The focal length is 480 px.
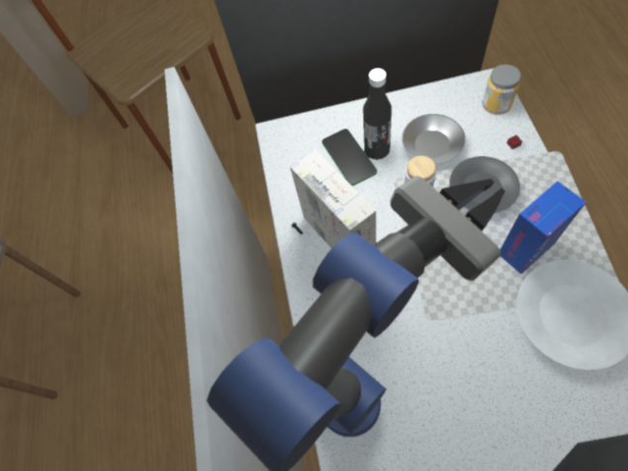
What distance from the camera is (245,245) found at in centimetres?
140.6

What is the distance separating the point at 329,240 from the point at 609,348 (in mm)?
544

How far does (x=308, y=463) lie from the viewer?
1.54 m

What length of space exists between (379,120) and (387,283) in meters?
0.54

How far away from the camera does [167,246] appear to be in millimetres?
1951

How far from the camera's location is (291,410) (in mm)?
416

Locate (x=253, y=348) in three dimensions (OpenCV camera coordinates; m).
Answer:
(-0.056, 0.105, 0.451)

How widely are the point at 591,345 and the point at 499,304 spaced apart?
0.547ft

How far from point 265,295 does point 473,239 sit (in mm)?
1045

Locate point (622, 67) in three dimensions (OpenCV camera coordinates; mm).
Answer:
(1342, -732, 2098)

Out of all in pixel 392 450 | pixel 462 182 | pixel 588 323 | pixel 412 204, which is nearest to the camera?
pixel 412 204

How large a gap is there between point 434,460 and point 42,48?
2.14 m

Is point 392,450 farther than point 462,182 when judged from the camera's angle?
No

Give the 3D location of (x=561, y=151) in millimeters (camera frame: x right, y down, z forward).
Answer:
(997, -338, 1943)

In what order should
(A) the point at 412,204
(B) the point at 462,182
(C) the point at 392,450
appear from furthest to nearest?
(B) the point at 462,182 > (C) the point at 392,450 > (A) the point at 412,204

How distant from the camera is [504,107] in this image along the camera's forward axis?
42.96 inches

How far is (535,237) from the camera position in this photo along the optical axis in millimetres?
826

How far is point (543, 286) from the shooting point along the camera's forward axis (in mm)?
919

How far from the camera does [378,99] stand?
94.7 centimetres

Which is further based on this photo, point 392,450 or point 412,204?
point 392,450

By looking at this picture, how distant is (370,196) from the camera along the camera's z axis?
106.0cm

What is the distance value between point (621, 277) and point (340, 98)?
118.7 centimetres
